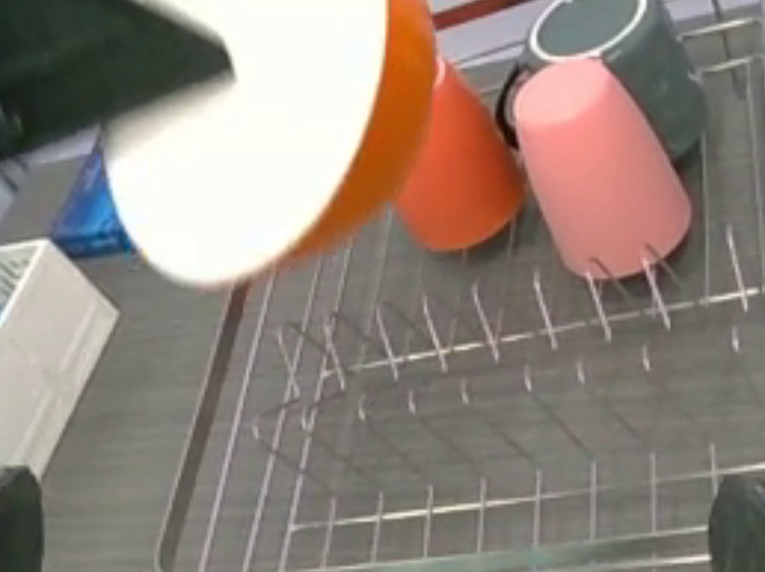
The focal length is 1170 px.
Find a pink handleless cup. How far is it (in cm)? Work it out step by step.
Location: (612, 197)
Edges: (552, 64), (642, 267)
Apparent size = sqrt((642 - 552)^2 + (267 - 64)^2) = 222 px
Actual size ≈ 11.9 cm
Distance from the camera = focal length * actual size / apparent size = 1170 * 11.9 / 222 = 62.7 cm
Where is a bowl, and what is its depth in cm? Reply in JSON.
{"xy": [250, 173], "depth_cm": 32.3}
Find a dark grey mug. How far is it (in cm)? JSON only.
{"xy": [612, 19], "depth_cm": 64.9}
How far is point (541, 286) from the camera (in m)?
0.710
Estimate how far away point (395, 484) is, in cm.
66.8
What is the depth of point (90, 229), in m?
0.945
